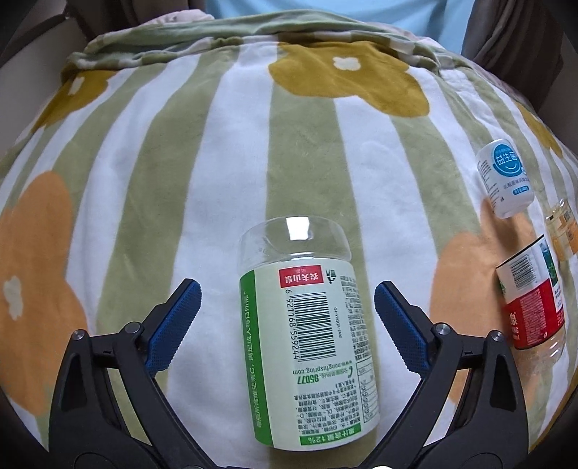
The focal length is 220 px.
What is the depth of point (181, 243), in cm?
15.4
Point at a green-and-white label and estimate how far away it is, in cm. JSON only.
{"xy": [307, 354], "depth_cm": 7.1}
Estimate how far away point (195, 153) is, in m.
0.19
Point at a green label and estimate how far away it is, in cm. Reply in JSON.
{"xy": [255, 380], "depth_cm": 7.2}
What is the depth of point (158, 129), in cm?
19.4
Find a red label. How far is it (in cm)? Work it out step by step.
Position in the image: (306, 274)
Edge pixels: (279, 278), (322, 273)
Size in pixels = √((322 − 279)² + (278 − 273)²) = 43 px
Physical size ≈ 1.7 cm
Distance from the camera = focal length × physical size ÷ size in pixels = 220 × 1.7 ÷ 43 = 8.7 cm
